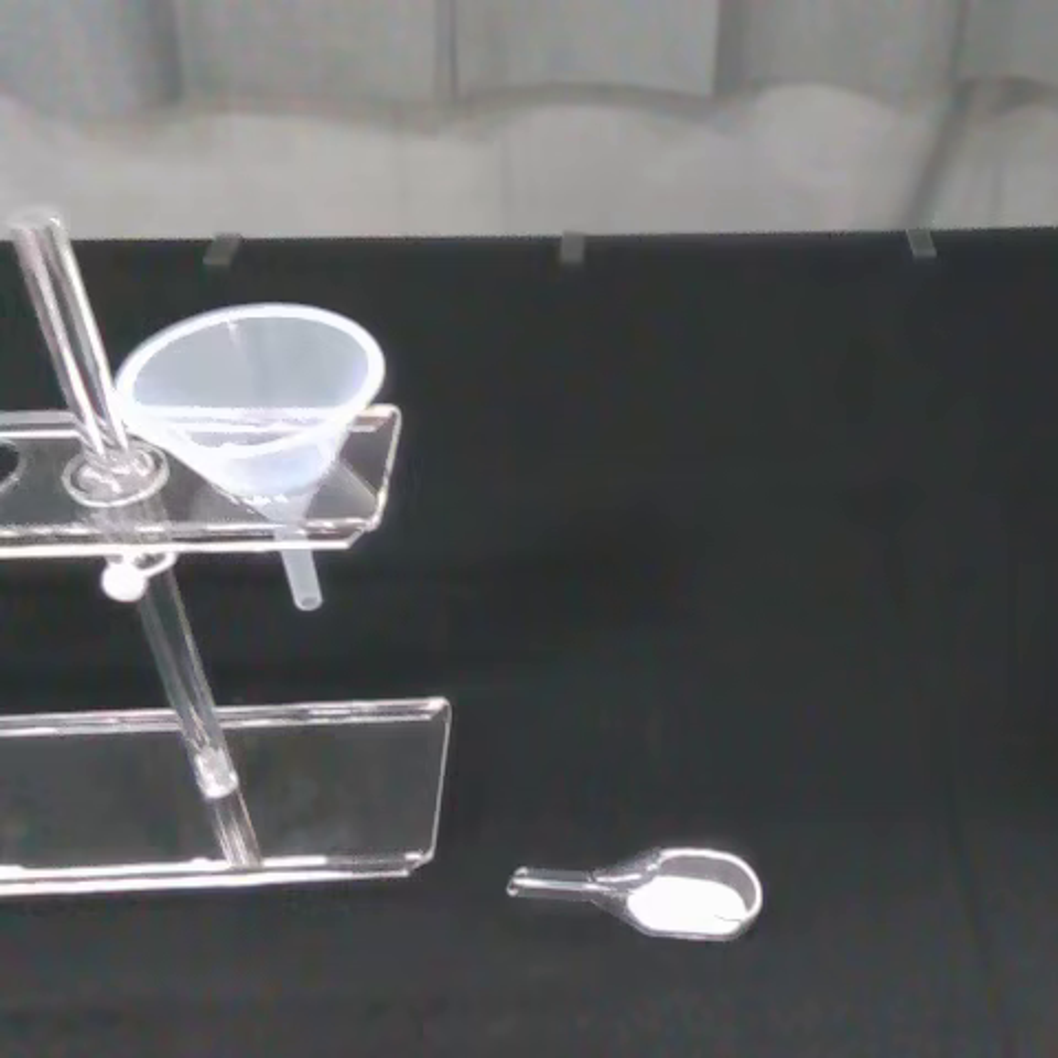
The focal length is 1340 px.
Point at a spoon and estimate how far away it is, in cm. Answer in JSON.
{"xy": [651, 891], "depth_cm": 57.0}
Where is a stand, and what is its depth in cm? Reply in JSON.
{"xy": [199, 781], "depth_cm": 61.2}
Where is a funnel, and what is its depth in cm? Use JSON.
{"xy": [250, 402], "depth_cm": 50.7}
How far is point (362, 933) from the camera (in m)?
0.56
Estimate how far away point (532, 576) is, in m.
0.73
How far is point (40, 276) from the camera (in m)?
0.45
